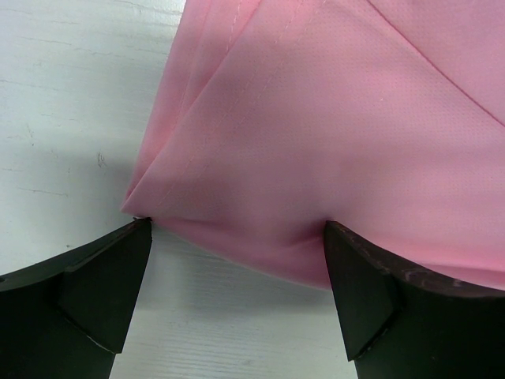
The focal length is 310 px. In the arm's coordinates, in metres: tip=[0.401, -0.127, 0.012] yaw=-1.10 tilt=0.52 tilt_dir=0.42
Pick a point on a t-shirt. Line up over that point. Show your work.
T-shirt: at (331, 118)
Where the gripper would land: (235, 226)
Error right in the picture ≈ 0.041 m
Error up in the picture ≈ 0.052 m
Picture right, in the arm's axes = (cos(yaw), sin(yaw)) = (cos(-1.10), sin(-1.10)) = (0.454, -0.891)
Picture up, in the arm's axes = (-sin(yaw), cos(yaw)) = (0.891, 0.454)
Move = error right · picture right + error up · picture up = 0.041 · (0.454, -0.891) + 0.052 · (0.891, 0.454) = (0.065, -0.013) m
Target = tip + move = (0.401, -0.127) + (0.065, -0.013) = (0.466, -0.140) m
Distance to move = √(0.065² + (-0.013)²) = 0.066 m
Lined up already (within 0.02 m)? 0.066 ≥ 0.02, so no
